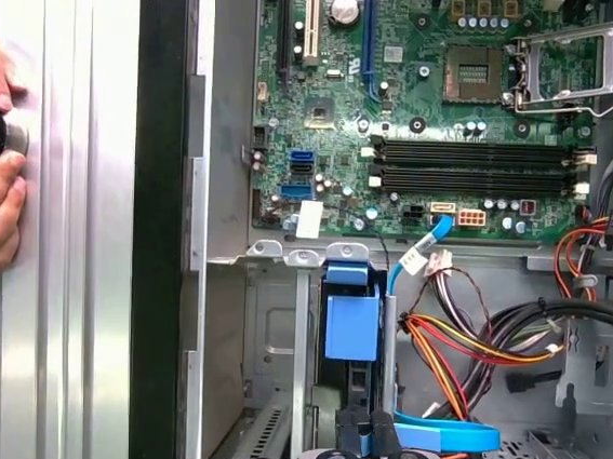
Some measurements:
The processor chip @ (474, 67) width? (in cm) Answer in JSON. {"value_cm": 3.9}
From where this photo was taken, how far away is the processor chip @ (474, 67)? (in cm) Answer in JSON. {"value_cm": 30.6}
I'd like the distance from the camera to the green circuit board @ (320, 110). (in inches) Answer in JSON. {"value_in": 12.3}
